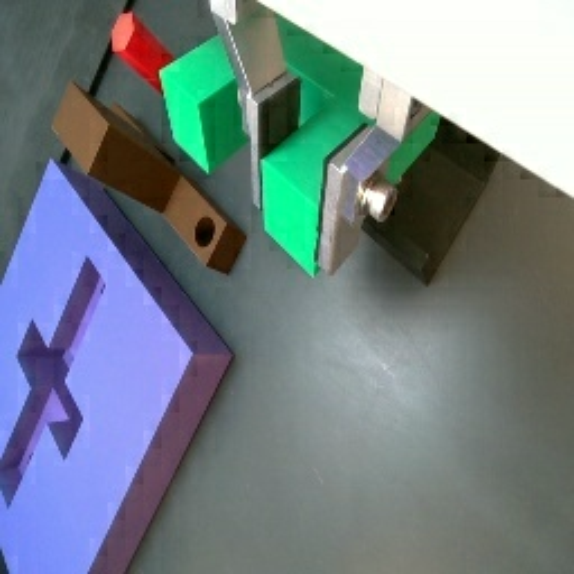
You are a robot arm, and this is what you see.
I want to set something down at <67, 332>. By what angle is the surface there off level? 87 degrees.
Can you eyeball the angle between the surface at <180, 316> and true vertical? 0 degrees.
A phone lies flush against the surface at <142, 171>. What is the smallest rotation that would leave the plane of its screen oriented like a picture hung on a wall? 1 degree.
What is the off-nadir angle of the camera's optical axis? 26 degrees.
